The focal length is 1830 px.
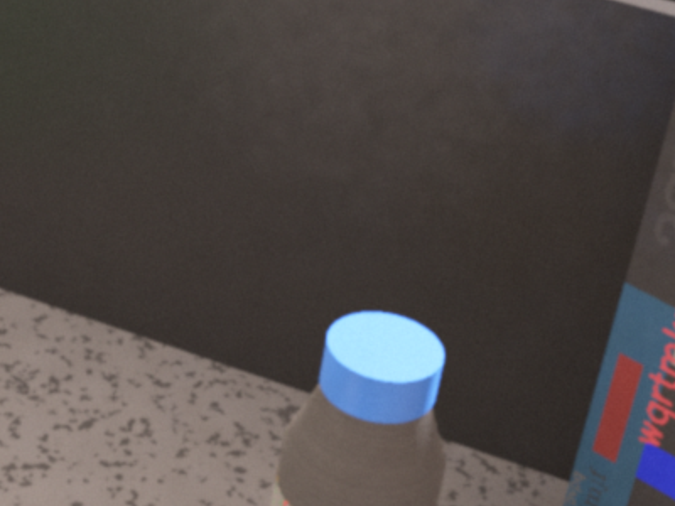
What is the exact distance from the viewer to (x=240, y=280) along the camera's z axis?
62.4 centimetres

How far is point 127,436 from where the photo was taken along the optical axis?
60.1 cm

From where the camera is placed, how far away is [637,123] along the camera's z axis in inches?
21.65

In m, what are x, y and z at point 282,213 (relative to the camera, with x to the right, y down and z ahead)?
(-0.018, -0.013, 0.606)

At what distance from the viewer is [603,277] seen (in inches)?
22.75

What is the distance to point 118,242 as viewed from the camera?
63.4 cm

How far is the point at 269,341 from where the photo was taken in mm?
632

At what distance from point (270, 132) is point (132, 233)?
0.070 metres

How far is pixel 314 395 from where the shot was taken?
0.478 metres

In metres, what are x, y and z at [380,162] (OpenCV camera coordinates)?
(0.014, -0.029, 0.585)

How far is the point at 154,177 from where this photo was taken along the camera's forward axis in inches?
24.25

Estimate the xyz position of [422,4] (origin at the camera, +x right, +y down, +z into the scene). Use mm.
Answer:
(26, -75, 554)

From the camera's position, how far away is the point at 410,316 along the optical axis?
60.8cm
